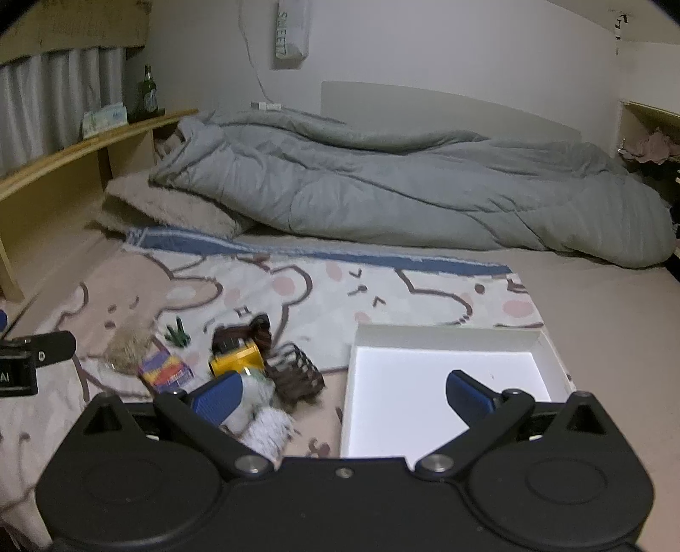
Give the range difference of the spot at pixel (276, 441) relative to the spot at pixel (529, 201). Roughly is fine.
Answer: -45 centimetres
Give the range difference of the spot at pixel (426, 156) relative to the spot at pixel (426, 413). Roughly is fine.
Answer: 57 centimetres
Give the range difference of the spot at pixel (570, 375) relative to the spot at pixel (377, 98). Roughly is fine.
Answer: -62 centimetres
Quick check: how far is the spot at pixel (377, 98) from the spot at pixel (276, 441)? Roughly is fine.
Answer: 122 centimetres
